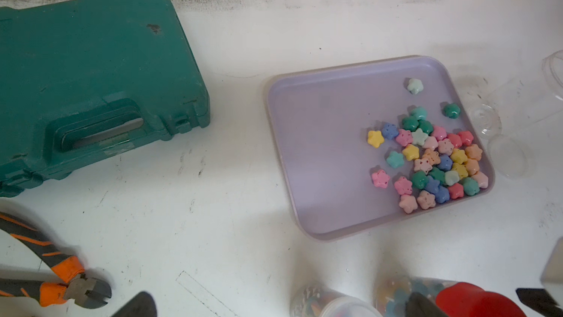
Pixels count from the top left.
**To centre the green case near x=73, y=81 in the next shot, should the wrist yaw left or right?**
left

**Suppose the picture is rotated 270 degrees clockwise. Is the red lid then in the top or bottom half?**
top

